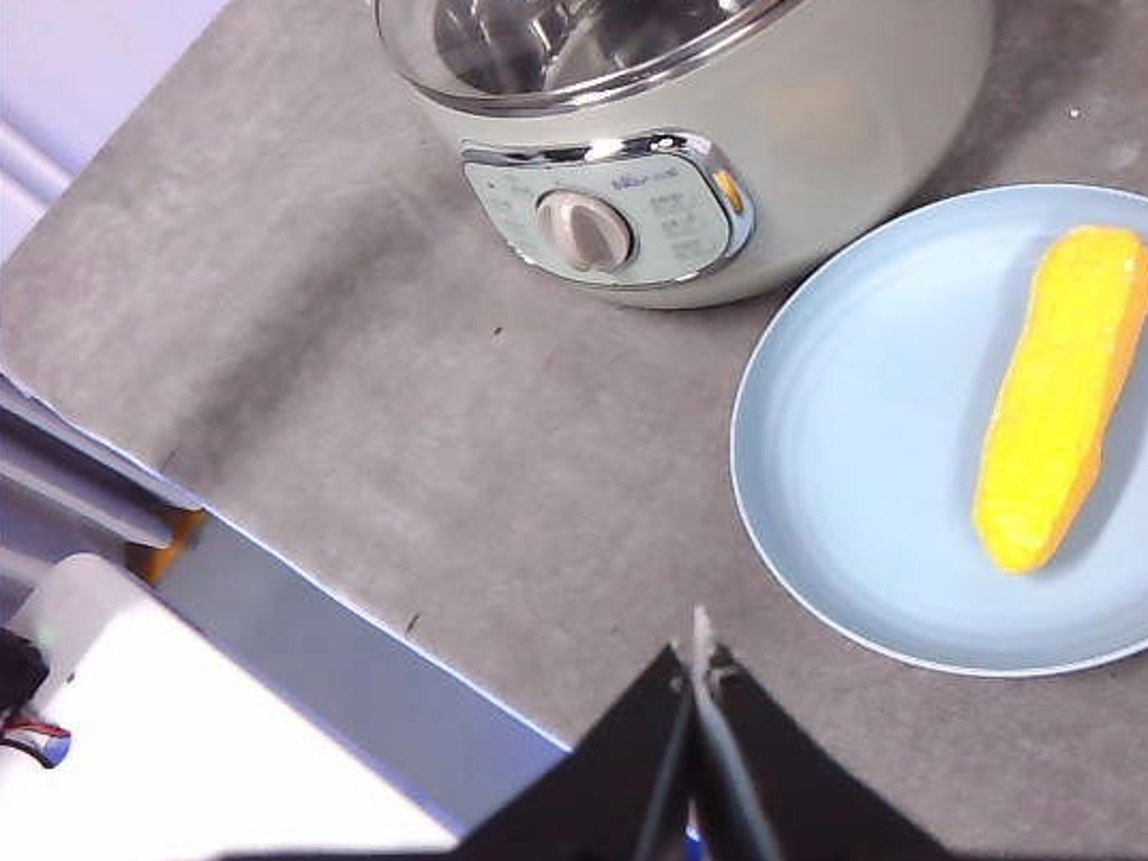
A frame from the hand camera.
Prompt: If the photo were cut vertically halfway between the yellow corn and the lid, would the yellow corn be on the right or left piece?
Response: right

Prompt: If the photo were rotated 90 degrees clockwise, would the lid appear below or above the yellow corn?
Response: above

Prompt: To drag the plate at (x=866, y=390) toward the middle of the image, which side of it do you hold, left or right?
Response: left

